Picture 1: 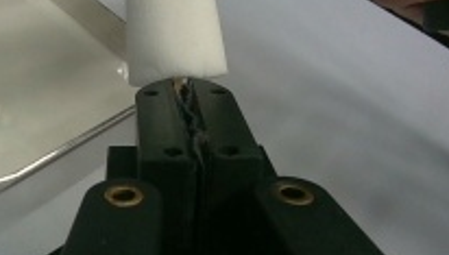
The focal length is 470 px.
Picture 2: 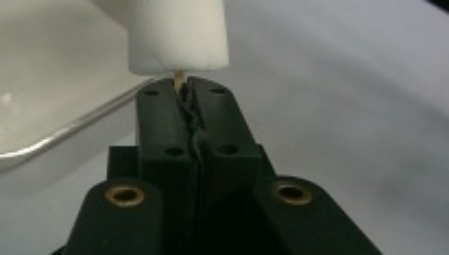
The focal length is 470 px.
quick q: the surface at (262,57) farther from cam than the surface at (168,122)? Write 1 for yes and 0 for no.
1
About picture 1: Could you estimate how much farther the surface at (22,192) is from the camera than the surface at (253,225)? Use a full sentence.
The depth of the surface at (22,192) exceeds that of the surface at (253,225) by 11.7 cm.
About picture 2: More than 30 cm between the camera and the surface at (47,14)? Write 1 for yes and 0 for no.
0
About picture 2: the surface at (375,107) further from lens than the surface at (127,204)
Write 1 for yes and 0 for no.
1
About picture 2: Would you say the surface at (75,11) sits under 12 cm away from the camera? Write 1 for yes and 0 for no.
0
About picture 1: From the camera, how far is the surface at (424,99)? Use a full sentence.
The surface at (424,99) sits 41.5 cm from the camera.
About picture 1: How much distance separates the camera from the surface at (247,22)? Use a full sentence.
The distance between the lens and the surface at (247,22) is 38.2 cm.
